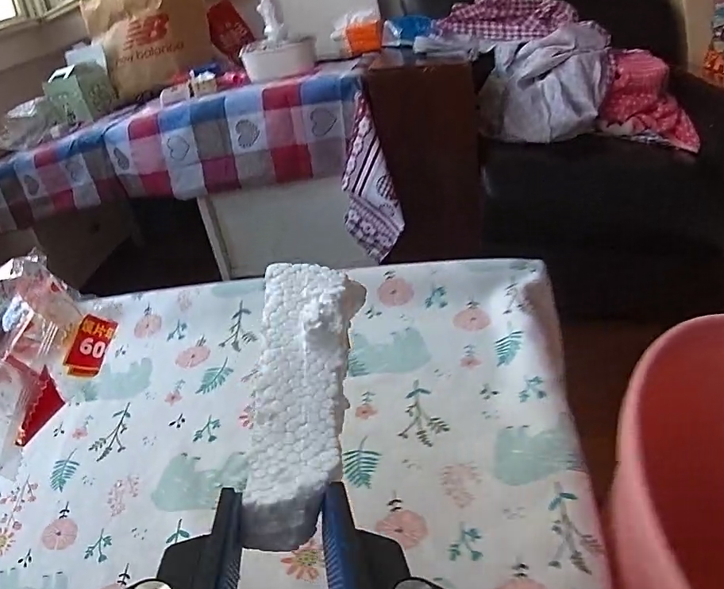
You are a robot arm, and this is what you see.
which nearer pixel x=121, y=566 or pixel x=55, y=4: Pixel x=121, y=566
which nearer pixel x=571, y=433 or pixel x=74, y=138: Pixel x=571, y=433
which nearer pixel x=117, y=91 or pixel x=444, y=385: Pixel x=444, y=385
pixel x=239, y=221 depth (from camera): 107.4cm
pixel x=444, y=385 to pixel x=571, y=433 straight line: 7.6cm
